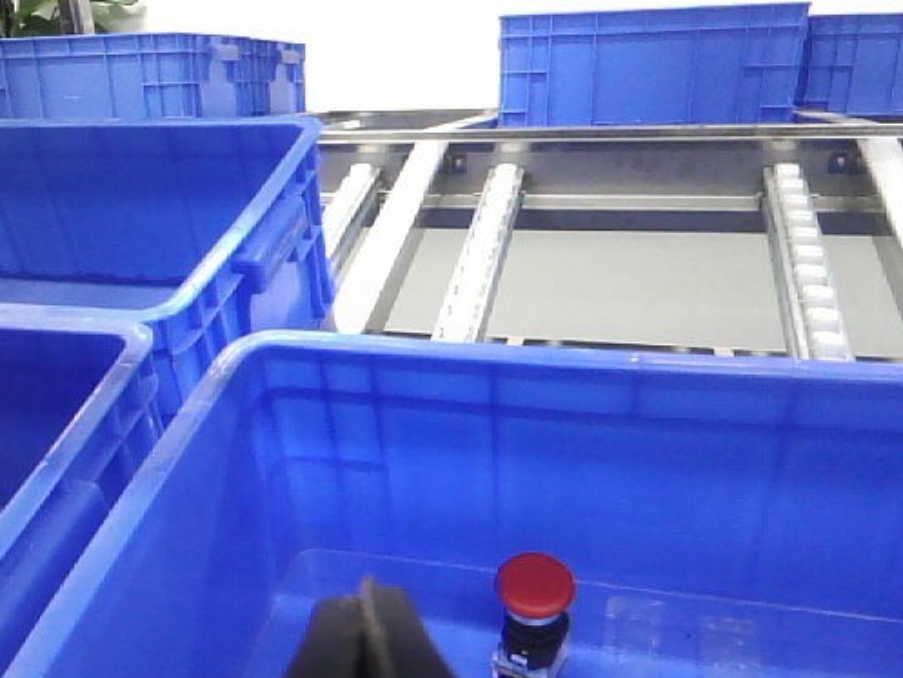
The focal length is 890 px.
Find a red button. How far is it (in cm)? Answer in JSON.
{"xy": [535, 582], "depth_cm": 44.4}
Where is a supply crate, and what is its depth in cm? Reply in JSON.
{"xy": [707, 64], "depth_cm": 131.0}
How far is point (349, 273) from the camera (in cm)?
85.7
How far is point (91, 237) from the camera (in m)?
0.876
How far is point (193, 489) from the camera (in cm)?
43.1
